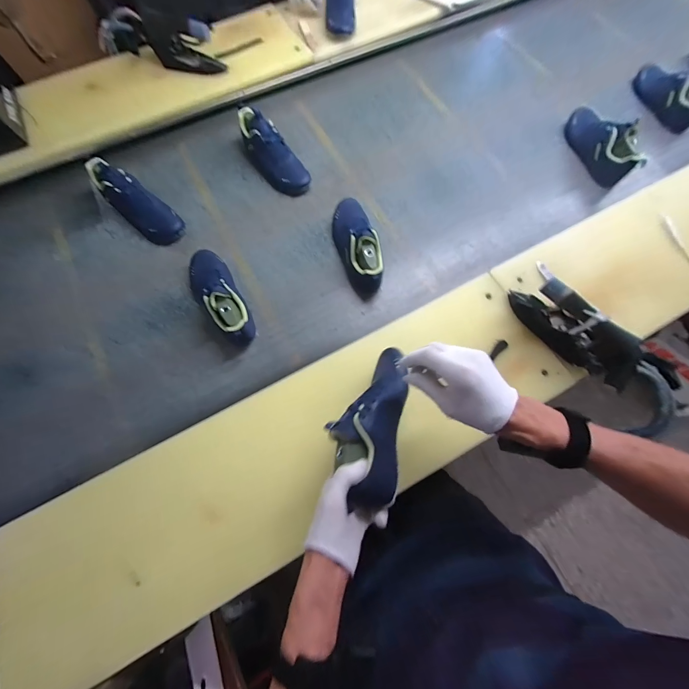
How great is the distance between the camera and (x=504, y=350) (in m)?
0.583

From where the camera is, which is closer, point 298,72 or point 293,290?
point 293,290

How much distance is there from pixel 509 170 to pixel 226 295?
2.623 feet

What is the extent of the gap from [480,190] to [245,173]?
0.617 meters

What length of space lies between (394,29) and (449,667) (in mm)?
1417

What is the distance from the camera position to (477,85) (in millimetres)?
922

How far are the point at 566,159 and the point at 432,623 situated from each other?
1.090 metres

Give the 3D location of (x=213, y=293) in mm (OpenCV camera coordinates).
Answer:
(-245, -95, 554)

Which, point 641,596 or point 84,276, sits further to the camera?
point 641,596

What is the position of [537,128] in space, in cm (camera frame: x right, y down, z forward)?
(53.5, -60.0, 82.3)

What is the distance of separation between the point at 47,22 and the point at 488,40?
189.4cm

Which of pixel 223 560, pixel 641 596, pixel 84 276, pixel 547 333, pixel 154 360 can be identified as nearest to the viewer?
pixel 223 560

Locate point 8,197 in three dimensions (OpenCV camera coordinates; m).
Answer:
(-0.859, -0.376, 0.758)

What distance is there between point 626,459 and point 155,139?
1.158 metres

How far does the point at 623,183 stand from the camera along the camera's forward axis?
758 millimetres

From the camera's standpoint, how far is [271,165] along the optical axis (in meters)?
0.734

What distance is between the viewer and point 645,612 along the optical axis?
1.141m

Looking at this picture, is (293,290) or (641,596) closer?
(293,290)

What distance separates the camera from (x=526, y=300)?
55.1 centimetres

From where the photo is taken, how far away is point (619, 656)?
0.257m

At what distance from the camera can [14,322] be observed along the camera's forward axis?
647 mm

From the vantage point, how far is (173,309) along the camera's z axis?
0.652 m

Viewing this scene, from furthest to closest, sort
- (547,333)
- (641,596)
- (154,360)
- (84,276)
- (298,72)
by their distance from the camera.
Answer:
(641,596)
(298,72)
(84,276)
(154,360)
(547,333)
